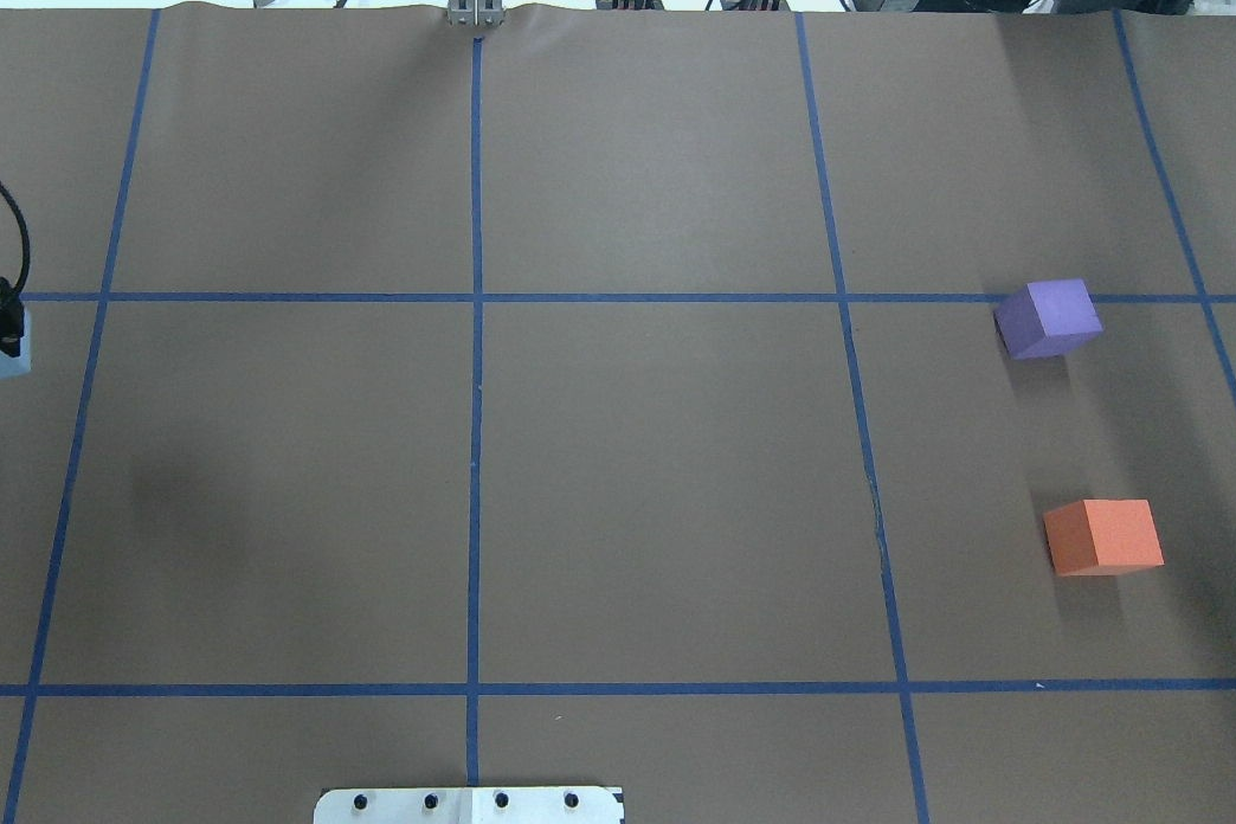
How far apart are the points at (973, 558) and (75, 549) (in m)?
0.87
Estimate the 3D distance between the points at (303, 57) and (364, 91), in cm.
9.4
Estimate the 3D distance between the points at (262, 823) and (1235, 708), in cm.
89.0
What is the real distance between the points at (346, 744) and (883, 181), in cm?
83.8
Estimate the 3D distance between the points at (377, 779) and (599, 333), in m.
0.49
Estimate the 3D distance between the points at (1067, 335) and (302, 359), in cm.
77.7
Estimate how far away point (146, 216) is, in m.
0.93
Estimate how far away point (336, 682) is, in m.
0.76
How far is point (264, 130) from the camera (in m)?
0.98
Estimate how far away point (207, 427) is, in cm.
84.6
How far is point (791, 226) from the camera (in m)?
0.94
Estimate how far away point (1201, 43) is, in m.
1.04
